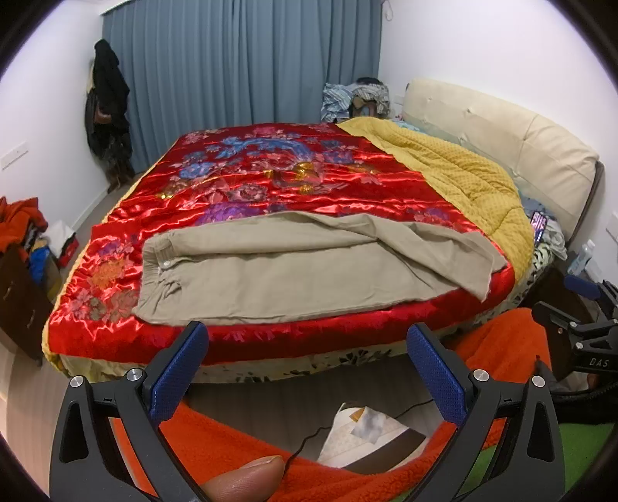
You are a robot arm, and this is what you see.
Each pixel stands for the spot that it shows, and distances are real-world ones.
The direct distance between pixel <126, 183> and pixel <300, 323> works out to 2664 mm.
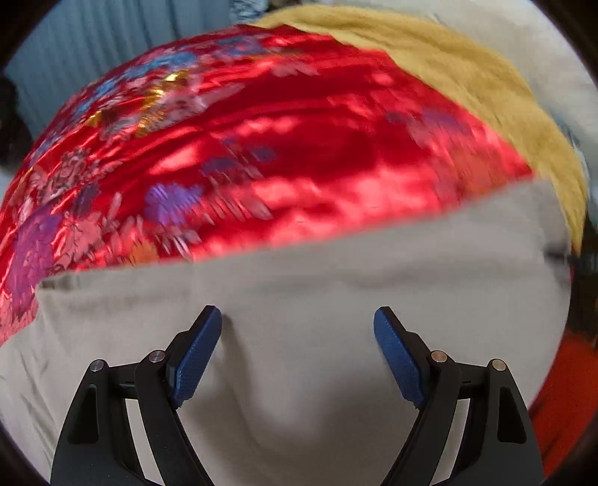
The direct distance between pixel <353, 205> and pixel <254, 188> works out to 81 mm.
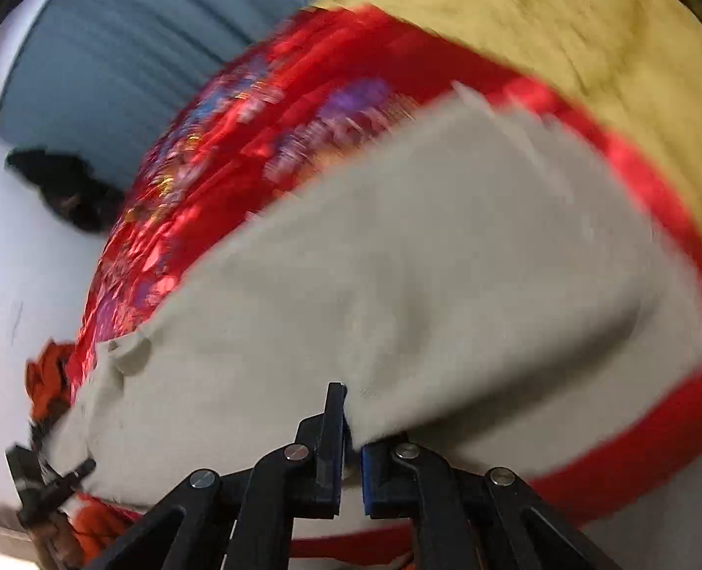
The direct distance between pixel <568, 250> and pixel <323, 435> works out to 116 mm.
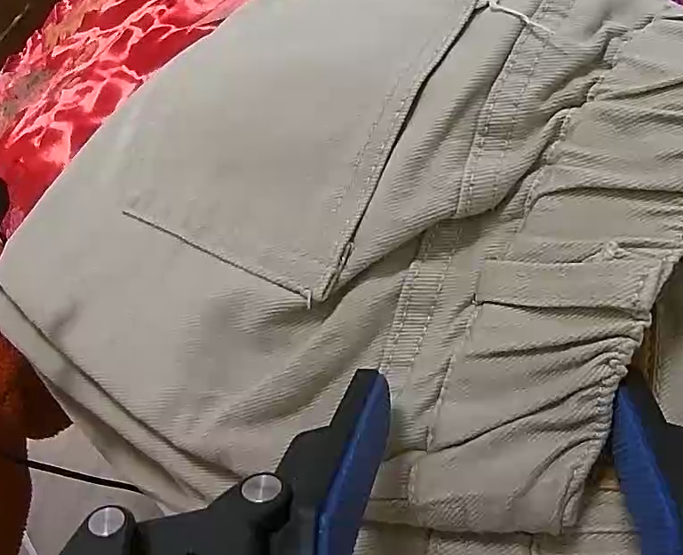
The direct distance between pixel <346, 475> and pixel <158, 221> works out to 117 mm.
